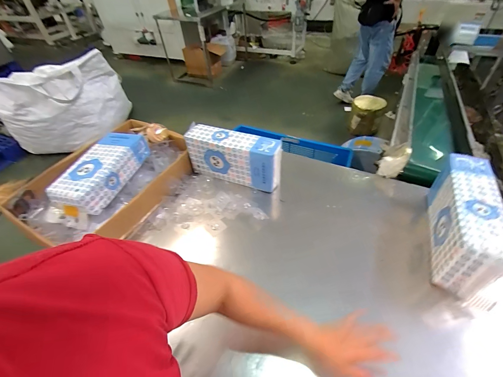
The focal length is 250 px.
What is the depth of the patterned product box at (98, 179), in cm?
85.5
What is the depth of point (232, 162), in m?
0.816
